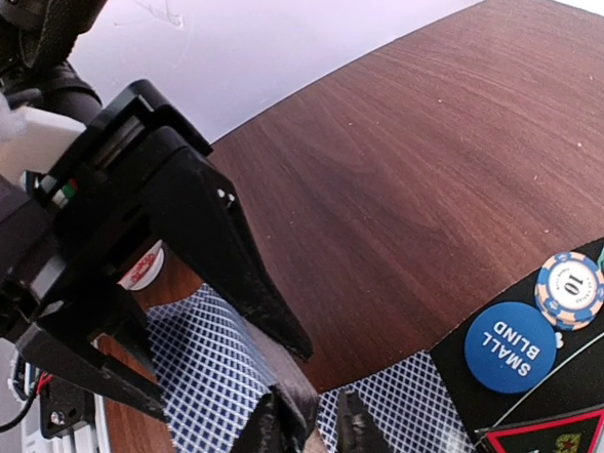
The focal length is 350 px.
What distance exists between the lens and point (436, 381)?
0.483 ft

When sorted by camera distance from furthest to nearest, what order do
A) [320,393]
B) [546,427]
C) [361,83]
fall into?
[361,83], [320,393], [546,427]

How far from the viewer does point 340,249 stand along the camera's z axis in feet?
0.74

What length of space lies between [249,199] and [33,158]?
0.22 metres

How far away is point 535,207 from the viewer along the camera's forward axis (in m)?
0.19

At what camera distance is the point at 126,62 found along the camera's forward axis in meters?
0.34

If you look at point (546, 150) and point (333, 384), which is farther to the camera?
point (546, 150)

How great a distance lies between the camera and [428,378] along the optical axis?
0.15 meters

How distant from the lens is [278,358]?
0.10 meters

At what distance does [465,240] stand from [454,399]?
0.10 metres

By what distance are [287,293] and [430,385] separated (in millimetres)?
107

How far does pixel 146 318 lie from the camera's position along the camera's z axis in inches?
5.55

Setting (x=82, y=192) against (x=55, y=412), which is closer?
(x=82, y=192)

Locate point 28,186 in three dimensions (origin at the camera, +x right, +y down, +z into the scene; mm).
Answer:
(-84, -12, 83)

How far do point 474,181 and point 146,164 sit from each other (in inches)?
8.19

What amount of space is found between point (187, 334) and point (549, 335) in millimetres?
166

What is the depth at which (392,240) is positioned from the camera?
21.6cm

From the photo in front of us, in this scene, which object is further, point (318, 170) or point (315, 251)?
point (318, 170)

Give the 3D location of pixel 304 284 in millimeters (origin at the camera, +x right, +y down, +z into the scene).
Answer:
(1, 37, 220)

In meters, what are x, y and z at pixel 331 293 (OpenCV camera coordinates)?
(0.018, 0.041, 0.209)

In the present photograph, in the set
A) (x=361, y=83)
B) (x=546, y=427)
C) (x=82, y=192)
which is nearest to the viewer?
(x=82, y=192)

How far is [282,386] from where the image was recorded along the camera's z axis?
3.57 inches

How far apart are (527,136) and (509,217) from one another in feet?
0.27
